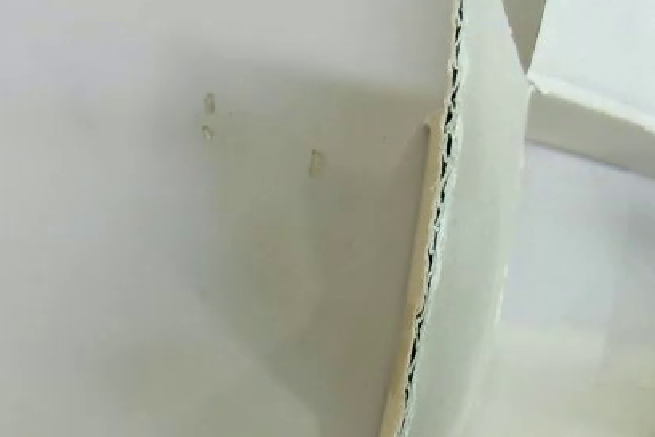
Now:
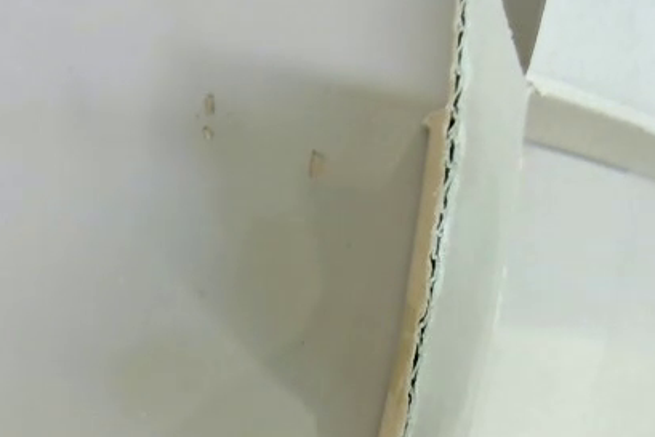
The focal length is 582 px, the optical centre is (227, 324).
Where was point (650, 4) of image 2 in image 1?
[652, 3]
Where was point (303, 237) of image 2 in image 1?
[303, 237]
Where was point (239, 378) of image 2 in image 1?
[239, 378]
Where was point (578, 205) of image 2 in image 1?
[579, 205]
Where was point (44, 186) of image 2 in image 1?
[42, 186]
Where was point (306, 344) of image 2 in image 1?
[306, 345]
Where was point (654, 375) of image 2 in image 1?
[654, 375]
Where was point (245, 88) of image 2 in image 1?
[245, 88]
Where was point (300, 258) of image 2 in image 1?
[300, 258]
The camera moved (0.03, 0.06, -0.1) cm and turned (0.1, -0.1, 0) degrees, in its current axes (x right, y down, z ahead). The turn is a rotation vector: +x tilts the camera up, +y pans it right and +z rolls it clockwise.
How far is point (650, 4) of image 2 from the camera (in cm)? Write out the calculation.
Same point in image 1: (652, 3)
Lens distortion: too large to triangulate
Depth by eye ≈ 14.2 cm
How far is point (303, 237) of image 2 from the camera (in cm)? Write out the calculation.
Same point in image 1: (303, 237)
Lens distortion: small
With the camera's turn undone = (303, 237) rotated by (-0.1, 0.1, 0) degrees = (304, 238)
Parallax in x = 304 − 303 = 1 px, too small to triangulate
Depth by eye ≈ 27.9 cm
